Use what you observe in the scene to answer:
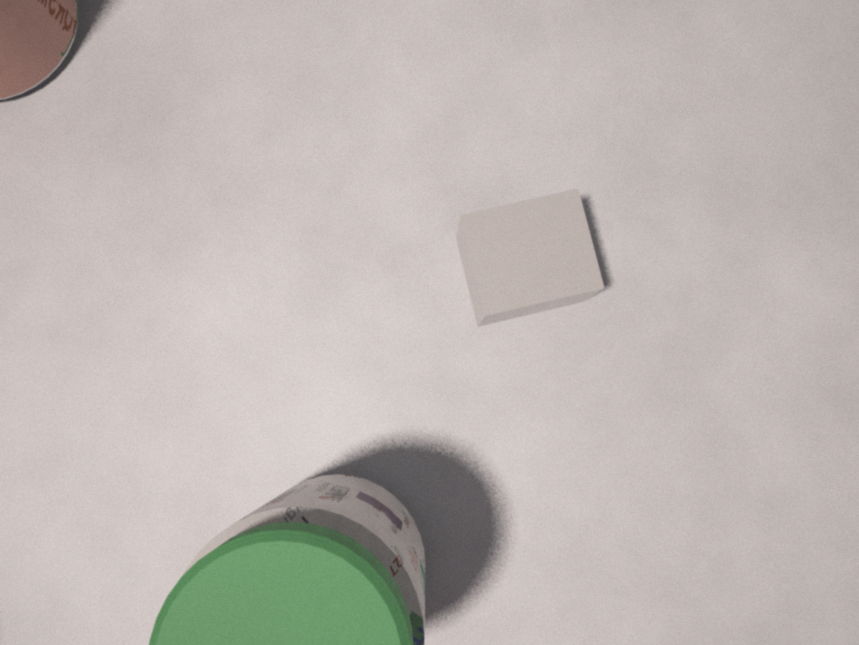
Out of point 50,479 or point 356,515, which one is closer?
point 356,515

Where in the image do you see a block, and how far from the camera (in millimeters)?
(527, 257), 241 millimeters

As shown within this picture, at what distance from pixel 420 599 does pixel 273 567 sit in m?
0.04

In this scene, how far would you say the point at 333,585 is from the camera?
0.16 m

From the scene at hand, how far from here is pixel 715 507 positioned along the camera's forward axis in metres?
0.27

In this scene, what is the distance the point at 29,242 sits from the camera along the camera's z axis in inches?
10.87

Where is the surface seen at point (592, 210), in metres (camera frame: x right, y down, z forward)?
(0.059, -0.041, 0.278)

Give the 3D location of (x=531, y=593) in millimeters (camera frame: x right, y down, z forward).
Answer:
(35, 93, 264)

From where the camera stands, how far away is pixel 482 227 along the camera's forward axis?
0.795 ft

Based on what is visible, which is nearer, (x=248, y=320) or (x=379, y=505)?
(x=379, y=505)

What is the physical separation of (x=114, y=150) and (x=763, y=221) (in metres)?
0.24

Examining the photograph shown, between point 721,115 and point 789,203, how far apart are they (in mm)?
41

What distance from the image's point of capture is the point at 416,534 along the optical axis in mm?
248

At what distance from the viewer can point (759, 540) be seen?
26.6 centimetres

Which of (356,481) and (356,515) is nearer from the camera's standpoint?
(356,515)

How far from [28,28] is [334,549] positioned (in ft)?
0.68

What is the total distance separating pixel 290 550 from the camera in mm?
160

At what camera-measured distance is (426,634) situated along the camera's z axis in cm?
26.2
